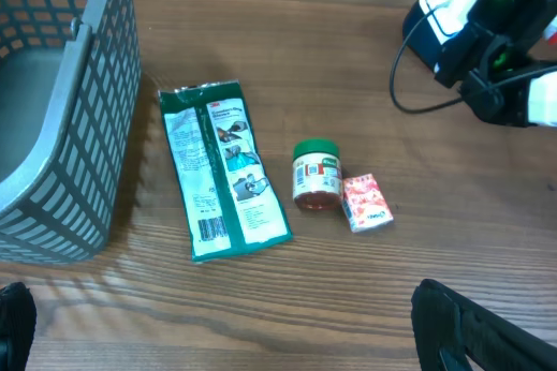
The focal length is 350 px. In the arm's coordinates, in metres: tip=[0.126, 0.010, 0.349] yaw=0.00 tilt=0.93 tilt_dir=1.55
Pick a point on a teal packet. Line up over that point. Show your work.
Teal packet: pixel (234, 210)
Where the gripper would land: (222, 343)
Offset right in the picture ≈ 0.014 m
Offset up in the picture ≈ 0.169 m
Picture right, in the arm's axes = (cos(yaw), sin(yaw)) = (cos(0.00), sin(0.00)) = (1.000, 0.000)
Picture up, in the arm's axes = (-sin(yaw), cos(yaw)) = (0.000, 1.000)
Move = offset right × picture right + offset up × picture up = 0.014 × (1.000, 0.000) + 0.169 × (0.000, 1.000) = (0.014, 0.169) m
New position = tip + move = (0.126, 0.010) + (0.014, 0.169) = (0.140, 0.179) m
Length of the move = √(0.014² + 0.169²) = 0.170 m
Lined up before the move (within 0.02 m)? 0.170 ≥ 0.02, so no
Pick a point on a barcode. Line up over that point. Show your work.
Barcode: pixel (213, 227)
Where the gripper would land: (222, 343)
Offset right in the picture ≈ -0.015 m
Offset up in the picture ≈ 0.143 m
Picture right, in the arm's axes = (cos(yaw), sin(yaw)) = (cos(0.00), sin(0.00)) = (1.000, 0.000)
Picture up, in the arm's axes = (-sin(yaw), cos(yaw)) = (0.000, 1.000)
Move = offset right × picture right + offset up × picture up = -0.015 × (1.000, 0.000) + 0.143 × (0.000, 1.000) = (-0.015, 0.143) m
New position = tip + move = (0.126, 0.010) + (-0.015, 0.143) = (0.111, 0.153) m
Length of the move = √((-0.015)² + 0.143²) = 0.144 m
Lined up before the move (within 0.02 m)? 0.144 ≥ 0.02, so no
